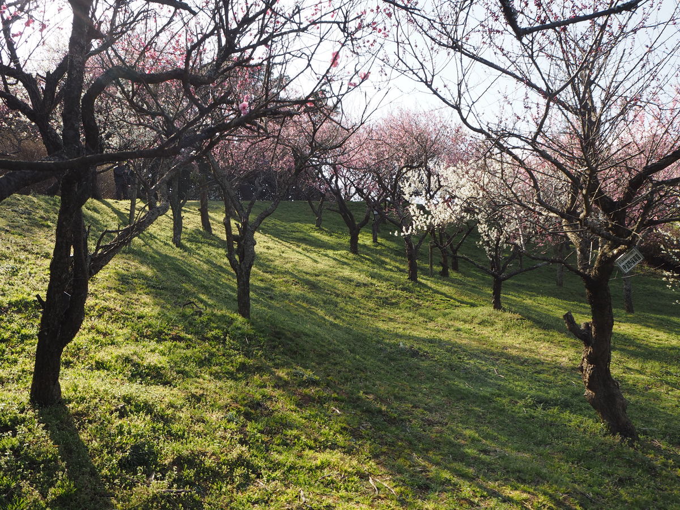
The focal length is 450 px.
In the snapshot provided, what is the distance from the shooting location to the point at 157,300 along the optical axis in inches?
516

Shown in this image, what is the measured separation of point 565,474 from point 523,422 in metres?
2.39

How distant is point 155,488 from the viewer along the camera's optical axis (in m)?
6.00

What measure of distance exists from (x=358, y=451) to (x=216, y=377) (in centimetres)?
351

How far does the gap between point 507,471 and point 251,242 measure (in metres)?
8.99

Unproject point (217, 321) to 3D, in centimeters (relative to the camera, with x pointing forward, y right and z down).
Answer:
(1259, -344, 187)

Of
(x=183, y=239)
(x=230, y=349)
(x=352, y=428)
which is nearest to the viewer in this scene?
(x=352, y=428)

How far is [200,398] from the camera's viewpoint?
8602 mm

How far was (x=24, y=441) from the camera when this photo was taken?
6.04m

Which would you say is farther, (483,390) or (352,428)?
(483,390)

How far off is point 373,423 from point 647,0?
8.55 metres

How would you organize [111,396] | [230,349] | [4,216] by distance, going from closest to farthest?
[111,396], [230,349], [4,216]

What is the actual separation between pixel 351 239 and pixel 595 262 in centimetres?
2353

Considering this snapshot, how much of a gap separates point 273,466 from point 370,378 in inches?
208

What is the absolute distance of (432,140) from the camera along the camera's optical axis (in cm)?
3238

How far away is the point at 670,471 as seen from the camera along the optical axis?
29.9ft

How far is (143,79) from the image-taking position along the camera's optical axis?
254 inches

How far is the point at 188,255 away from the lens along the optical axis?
21297 millimetres

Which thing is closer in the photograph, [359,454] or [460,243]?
[359,454]

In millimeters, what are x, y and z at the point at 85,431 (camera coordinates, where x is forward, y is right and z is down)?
(6625, -3775, 2616)

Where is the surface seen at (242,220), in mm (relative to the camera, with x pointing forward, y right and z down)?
(13820, -3022, -1060)

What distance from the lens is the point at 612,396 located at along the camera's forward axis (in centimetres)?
1055

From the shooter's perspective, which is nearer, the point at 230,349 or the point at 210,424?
the point at 210,424
